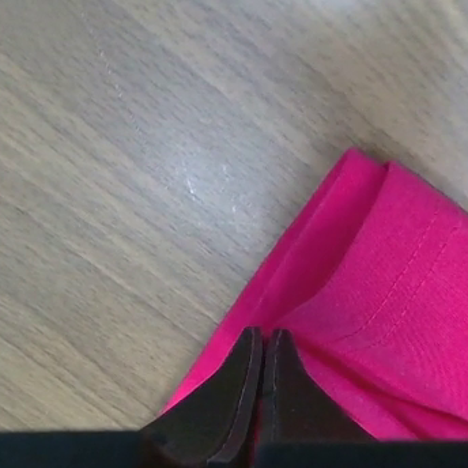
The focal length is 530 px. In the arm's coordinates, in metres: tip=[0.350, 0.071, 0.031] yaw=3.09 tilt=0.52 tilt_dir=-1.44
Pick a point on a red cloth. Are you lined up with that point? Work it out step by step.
Red cloth: at (427, 327)
Going straight down, the gripper lands at: (274, 320)
Error right in the image ≈ 0.046 m
Error up in the image ≈ 0.002 m
Image right, in the arm's axes = (cos(yaw), sin(yaw)) = (cos(3.09), sin(3.09)) = (-0.999, 0.052)
Image up, in the arm's axes = (-sin(yaw), cos(yaw)) = (-0.052, -0.999)
Move = error right * image right + error up * image up = 0.046 * (-0.999, 0.052) + 0.002 * (-0.052, -0.999) = (-0.046, 0.000) m
Target = tip + move = (0.350, 0.071) + (-0.046, 0.000) = (0.304, 0.071) m
Distance to move = sqrt((-0.046)^2 + 0.000^2) = 0.046 m
Lined up (within 0.02 m)? 0.046 >= 0.02, so no
